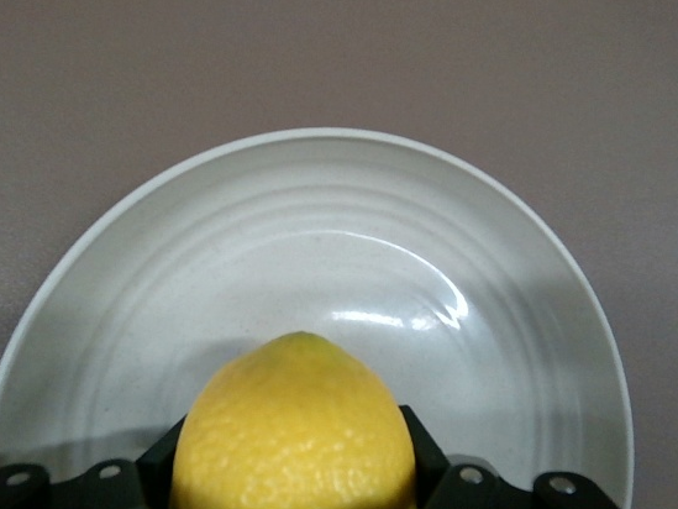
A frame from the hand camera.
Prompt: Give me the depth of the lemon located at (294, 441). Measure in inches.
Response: 3.9 inches.

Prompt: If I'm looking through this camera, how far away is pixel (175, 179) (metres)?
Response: 0.136 metres.

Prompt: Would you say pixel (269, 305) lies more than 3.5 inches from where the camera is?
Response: Yes.

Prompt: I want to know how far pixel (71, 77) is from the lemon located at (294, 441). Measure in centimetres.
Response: 14.0 centimetres.

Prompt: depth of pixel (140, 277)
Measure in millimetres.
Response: 142 millimetres.

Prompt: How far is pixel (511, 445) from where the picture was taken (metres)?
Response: 0.173 metres.

